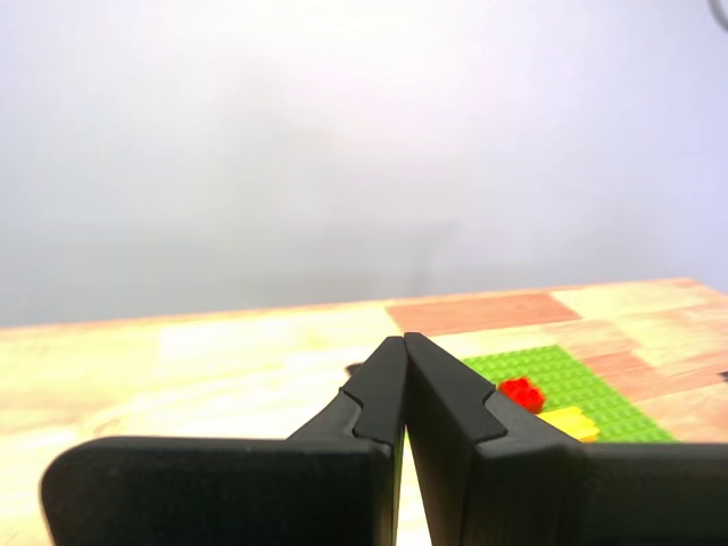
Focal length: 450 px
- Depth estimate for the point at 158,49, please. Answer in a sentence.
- The point at 158,49 sits about 814 mm away.
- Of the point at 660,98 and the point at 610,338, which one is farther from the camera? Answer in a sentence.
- That would be the point at 660,98.
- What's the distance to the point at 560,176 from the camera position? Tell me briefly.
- Roughly 1286 mm.
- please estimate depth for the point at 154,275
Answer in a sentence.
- That's 986 mm.
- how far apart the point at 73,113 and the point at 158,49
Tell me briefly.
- ~194 mm
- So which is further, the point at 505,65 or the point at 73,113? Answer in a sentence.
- The more distant is the point at 505,65.
